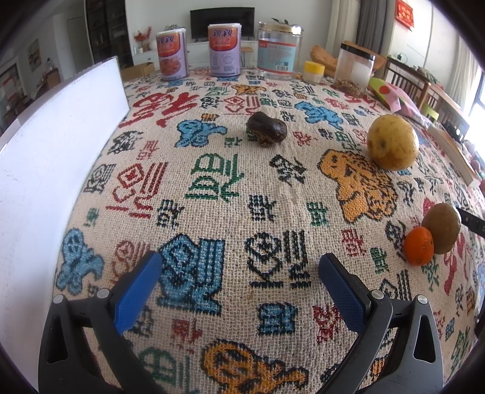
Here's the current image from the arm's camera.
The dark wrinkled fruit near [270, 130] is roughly 35 mm across.
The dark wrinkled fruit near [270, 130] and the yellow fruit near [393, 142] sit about 127 mm from each other.
